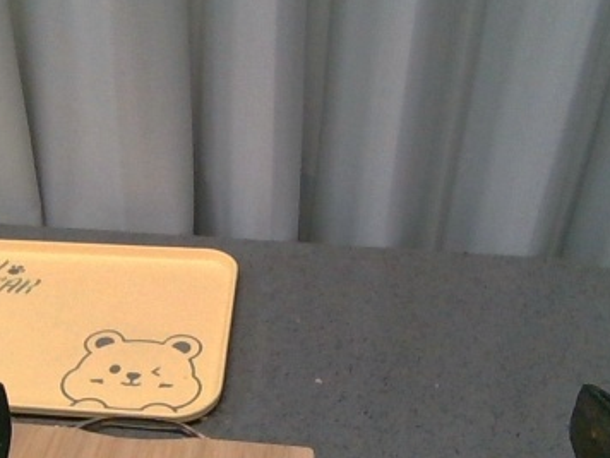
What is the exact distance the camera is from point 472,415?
0.510 metres

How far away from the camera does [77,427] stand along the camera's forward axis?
1.483 feet

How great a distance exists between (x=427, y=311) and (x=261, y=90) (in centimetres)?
25.5

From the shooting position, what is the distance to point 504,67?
2.189 feet

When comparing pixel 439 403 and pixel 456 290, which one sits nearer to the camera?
pixel 439 403

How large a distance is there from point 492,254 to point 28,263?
469mm

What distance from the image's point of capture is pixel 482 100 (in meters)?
0.691

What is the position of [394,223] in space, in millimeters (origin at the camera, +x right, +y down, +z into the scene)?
(91, -5, 725)

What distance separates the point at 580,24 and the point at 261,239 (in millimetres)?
353

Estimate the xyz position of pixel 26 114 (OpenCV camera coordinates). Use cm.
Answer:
(-27.7, -11.5, 65.4)

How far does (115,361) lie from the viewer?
0.528 meters

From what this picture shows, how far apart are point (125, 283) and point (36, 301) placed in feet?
0.272

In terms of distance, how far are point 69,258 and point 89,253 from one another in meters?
0.021

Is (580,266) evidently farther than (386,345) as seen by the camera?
Yes

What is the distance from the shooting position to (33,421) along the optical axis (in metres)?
0.466

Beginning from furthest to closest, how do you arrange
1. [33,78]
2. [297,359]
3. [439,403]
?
[33,78] > [297,359] > [439,403]

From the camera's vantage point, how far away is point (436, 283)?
2.196 feet

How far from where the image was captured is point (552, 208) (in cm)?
71.4

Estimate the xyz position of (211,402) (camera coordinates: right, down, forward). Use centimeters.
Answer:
(-6.8, 12.5, 48.5)

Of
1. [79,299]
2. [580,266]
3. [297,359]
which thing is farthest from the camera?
[580,266]

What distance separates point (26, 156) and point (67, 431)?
335 mm

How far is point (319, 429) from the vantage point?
1.589 ft

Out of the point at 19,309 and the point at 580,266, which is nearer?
the point at 19,309
